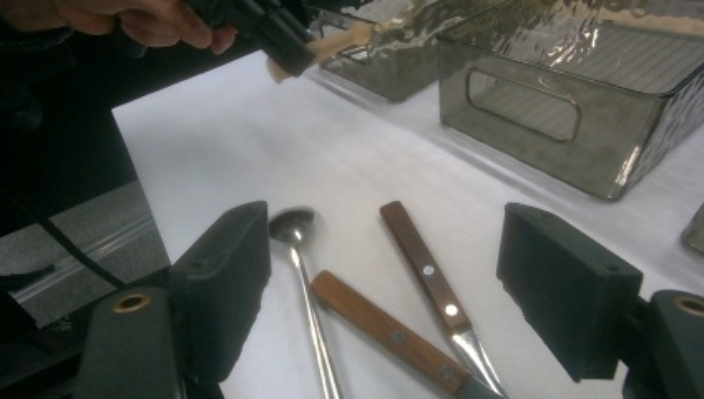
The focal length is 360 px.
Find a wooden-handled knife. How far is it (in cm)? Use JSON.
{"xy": [337, 295], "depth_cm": 20.3}
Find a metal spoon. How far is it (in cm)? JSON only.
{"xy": [291, 221], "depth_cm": 25.3}
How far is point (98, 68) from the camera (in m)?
1.08
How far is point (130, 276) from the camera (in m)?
1.12
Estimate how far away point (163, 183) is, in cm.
32.8
